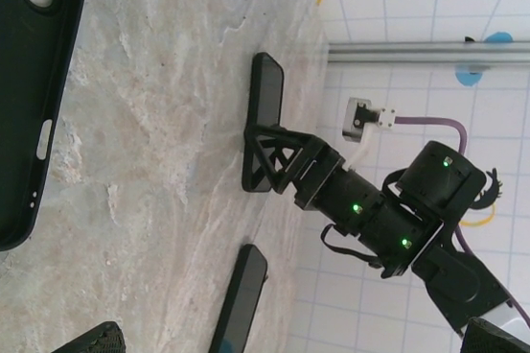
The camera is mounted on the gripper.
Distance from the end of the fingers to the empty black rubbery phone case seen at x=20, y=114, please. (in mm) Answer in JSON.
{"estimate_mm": 155}

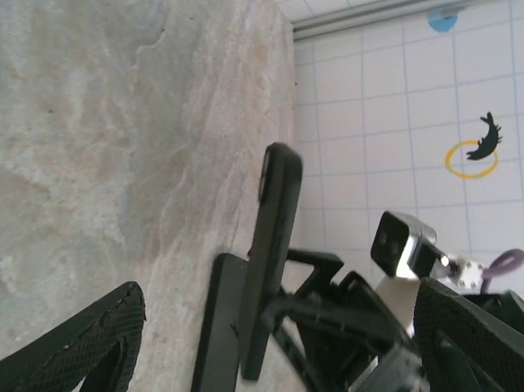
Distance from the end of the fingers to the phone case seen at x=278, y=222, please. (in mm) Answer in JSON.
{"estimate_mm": 101}

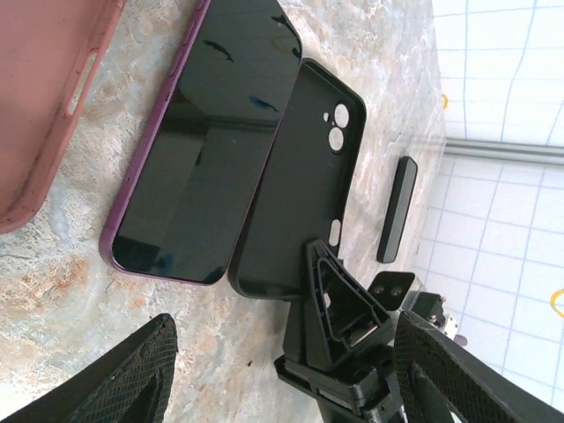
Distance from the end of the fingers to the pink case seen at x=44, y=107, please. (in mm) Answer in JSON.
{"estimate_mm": 98}

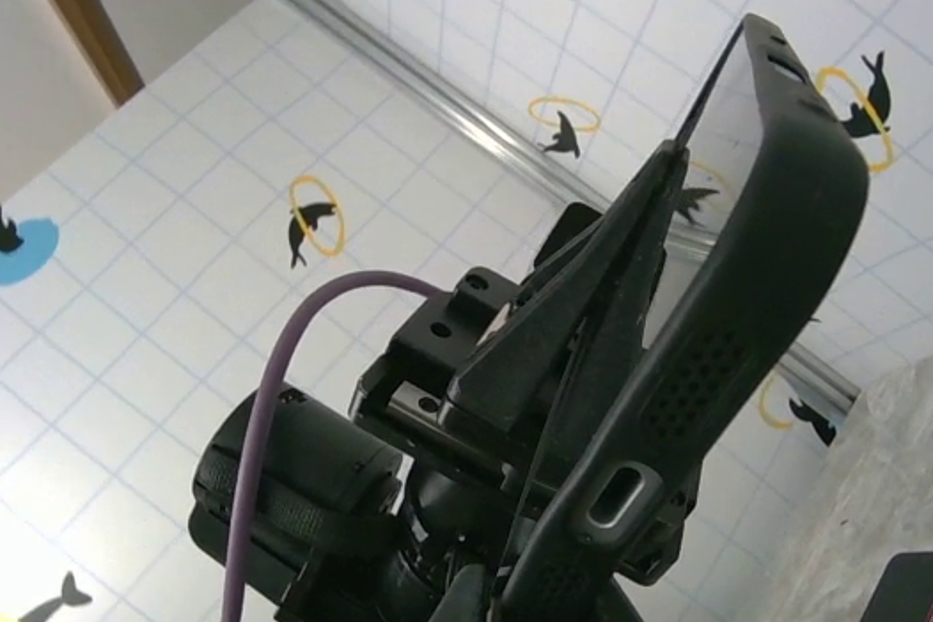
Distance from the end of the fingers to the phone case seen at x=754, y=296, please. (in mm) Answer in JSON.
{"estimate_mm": 58}

